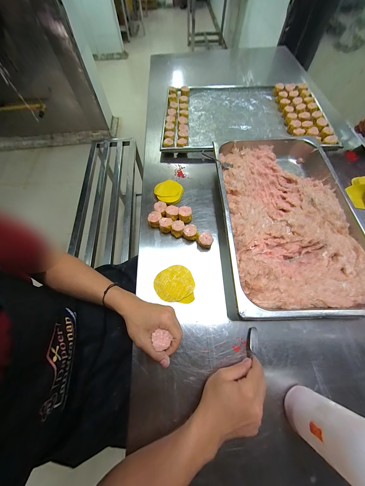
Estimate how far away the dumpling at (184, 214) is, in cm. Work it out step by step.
Edges: (185, 205), (185, 223)
True size ≈ 5.1 cm
Size in pixels = 223 - 205 = 18 px
Focal length ≈ 170 px
Depth = focal length × true size / size in pixels = 170 × 5.1 / 18 = 48.2 cm
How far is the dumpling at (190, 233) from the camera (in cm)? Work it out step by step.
Edges: (190, 224), (190, 241)
True size ≈ 4.6 cm
Size in pixels = 241 - 224 = 17 px
Depth = focal length × true size / size in pixels = 170 × 4.6 / 17 = 46.0 cm
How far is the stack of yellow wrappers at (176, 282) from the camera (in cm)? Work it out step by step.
Edges: (153, 284), (195, 284)
True size ≈ 10.1 cm
Size in pixels = 195 - 153 = 42 px
Depth = focal length × true size / size in pixels = 170 × 10.1 / 42 = 40.9 cm
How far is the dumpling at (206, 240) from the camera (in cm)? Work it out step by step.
Edges: (205, 231), (205, 249)
True size ≈ 4.7 cm
Size in pixels = 249 - 231 = 18 px
Depth = focal length × true size / size in pixels = 170 × 4.7 / 18 = 44.4 cm
